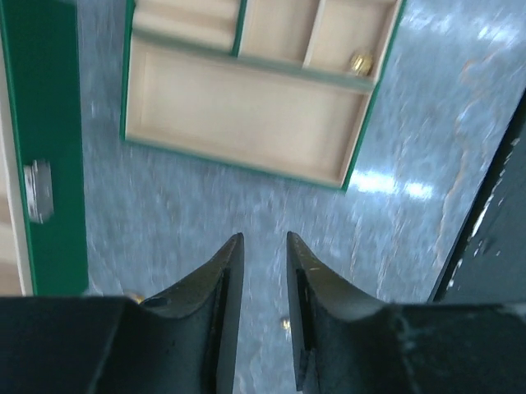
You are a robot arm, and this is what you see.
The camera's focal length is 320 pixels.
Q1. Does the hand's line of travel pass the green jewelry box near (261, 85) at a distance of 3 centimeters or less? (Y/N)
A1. Y

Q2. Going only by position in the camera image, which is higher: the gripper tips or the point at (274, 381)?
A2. the gripper tips

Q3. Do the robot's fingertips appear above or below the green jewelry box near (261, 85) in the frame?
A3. below

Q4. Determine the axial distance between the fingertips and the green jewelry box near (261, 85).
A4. roughly 11.0 centimeters

